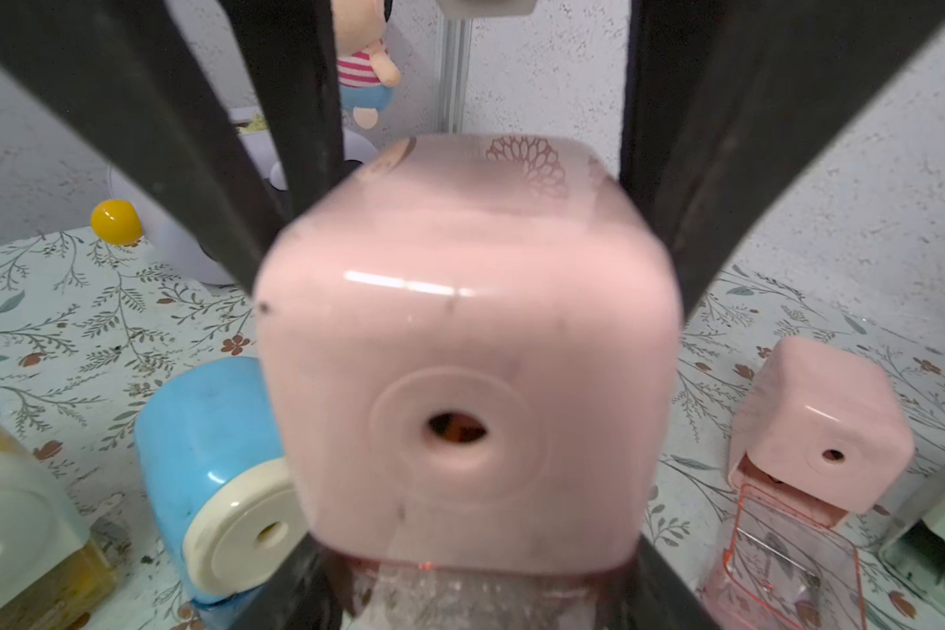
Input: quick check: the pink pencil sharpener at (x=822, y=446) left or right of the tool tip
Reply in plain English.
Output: Pretty sure it's right.
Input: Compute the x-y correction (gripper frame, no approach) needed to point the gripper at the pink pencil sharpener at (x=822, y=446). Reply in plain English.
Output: Shift 16.6 centimeters to the right and 6.7 centimeters down.
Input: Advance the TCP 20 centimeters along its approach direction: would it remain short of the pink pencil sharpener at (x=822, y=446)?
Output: no
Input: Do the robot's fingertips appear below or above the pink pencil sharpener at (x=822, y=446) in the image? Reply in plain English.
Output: The robot's fingertips appear below the pink pencil sharpener at (x=822, y=446) in the image.
